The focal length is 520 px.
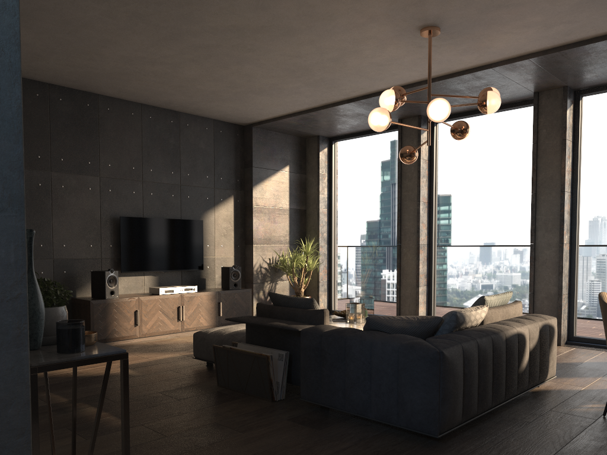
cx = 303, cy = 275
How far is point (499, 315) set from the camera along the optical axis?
4.13 meters

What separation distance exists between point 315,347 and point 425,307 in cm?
431

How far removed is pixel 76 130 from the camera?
248 inches

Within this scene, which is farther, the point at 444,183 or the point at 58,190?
the point at 444,183

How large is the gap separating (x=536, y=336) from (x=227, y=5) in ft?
11.5

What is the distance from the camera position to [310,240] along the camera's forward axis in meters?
8.89

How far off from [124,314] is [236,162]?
3.07m

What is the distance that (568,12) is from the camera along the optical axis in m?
4.23

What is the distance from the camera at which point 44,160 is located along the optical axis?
19.8ft

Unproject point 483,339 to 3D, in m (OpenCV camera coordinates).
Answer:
(1.16, 0.41, 3.38)

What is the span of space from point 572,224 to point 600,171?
0.66m

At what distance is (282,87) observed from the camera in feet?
20.5

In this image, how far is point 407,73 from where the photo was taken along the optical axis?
571 cm

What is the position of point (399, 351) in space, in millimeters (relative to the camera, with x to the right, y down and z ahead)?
(575, 458, 3145)

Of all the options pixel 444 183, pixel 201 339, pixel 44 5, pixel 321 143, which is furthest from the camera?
pixel 321 143

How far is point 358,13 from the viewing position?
4.25 meters

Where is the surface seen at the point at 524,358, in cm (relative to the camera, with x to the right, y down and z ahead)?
(161, 60, 381)

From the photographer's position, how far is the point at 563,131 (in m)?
6.04

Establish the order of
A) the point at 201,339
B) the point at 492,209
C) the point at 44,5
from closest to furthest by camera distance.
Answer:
the point at 44,5, the point at 201,339, the point at 492,209

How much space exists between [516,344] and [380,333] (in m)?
1.05

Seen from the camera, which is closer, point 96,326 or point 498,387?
point 498,387

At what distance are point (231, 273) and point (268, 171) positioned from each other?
73.8 inches

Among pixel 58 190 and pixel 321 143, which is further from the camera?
pixel 321 143
